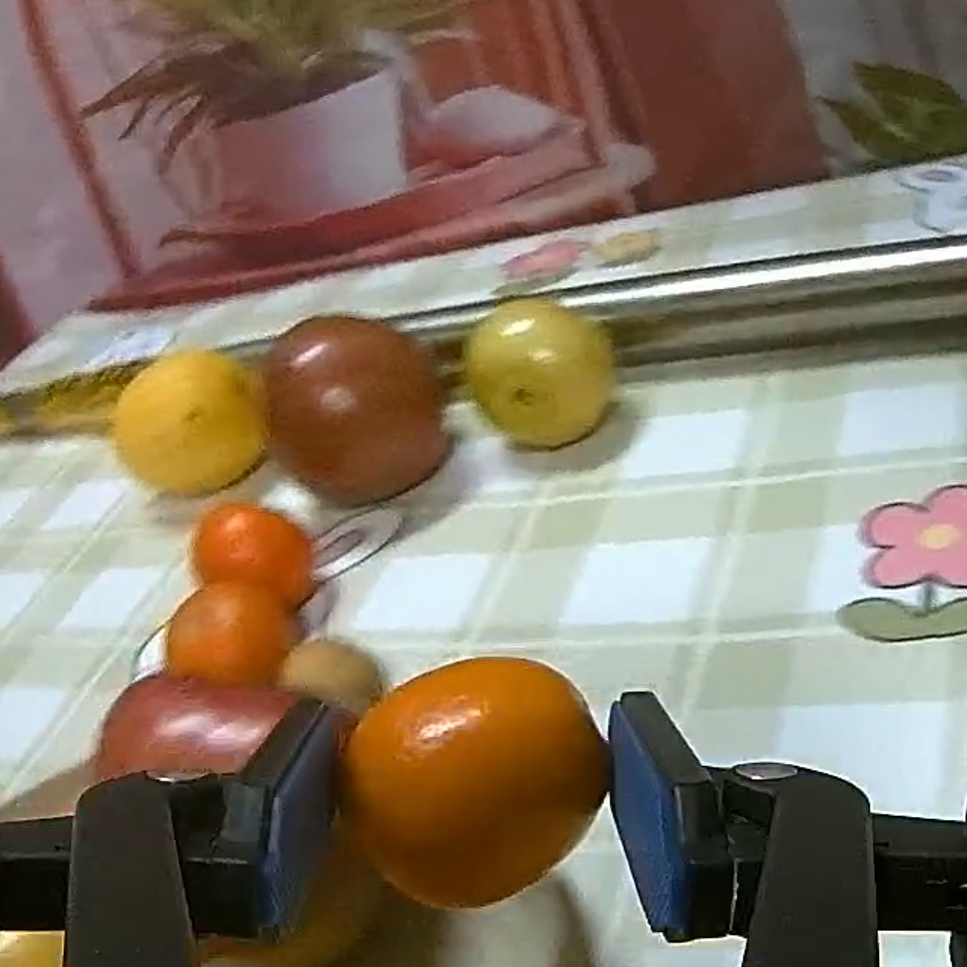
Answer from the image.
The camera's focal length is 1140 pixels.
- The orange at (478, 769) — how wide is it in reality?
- about 1.4in
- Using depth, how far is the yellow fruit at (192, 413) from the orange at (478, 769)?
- about 11.3in
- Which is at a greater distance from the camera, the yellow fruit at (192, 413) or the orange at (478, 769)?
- the yellow fruit
